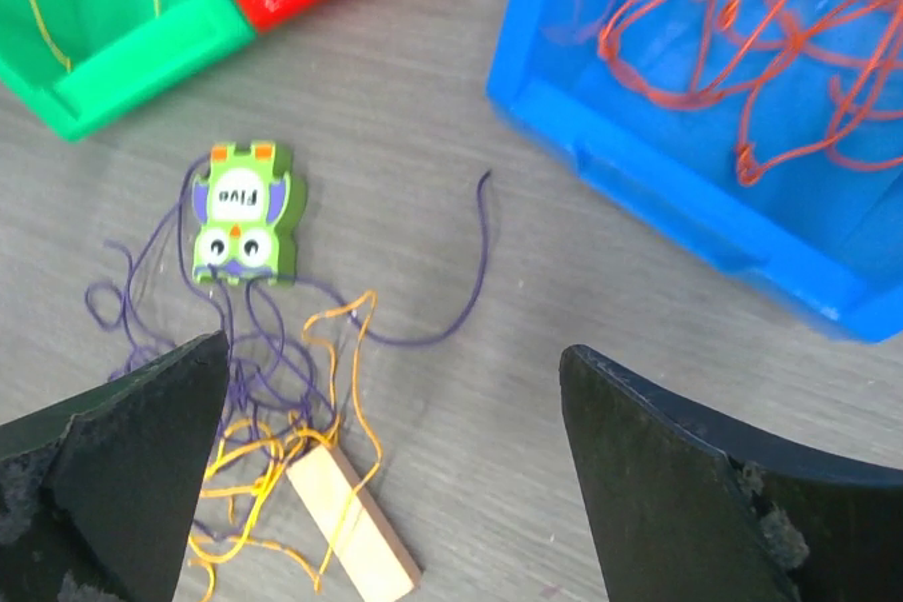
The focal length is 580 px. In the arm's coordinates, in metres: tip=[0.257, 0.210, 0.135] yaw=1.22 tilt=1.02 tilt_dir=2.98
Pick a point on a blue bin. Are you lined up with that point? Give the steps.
Blue bin: at (842, 238)
Where the gripper would land, going straight down: (474, 353)
Gap right in the image ≈ 0.146 m
Gap up in the image ≈ 0.044 m
Image right, in the arm's axes = (cos(yaw), sin(yaw)) = (cos(1.22), sin(1.22)) = (0.344, 0.939)
Image up, in the arm's axes = (-sin(yaw), cos(yaw)) = (-0.939, 0.344)
Move = gap right × image right + gap up × image up = 0.146 × (0.344, 0.939) + 0.044 × (-0.939, 0.344) = (0.009, 0.152) m
Target = tip + move = (0.257, 0.210) + (0.009, 0.152) = (0.266, 0.362) m
Distance to move = √(0.009² + 0.152²) = 0.152 m
Lined up (within 0.02 m)? 0.152 ≥ 0.02, so no
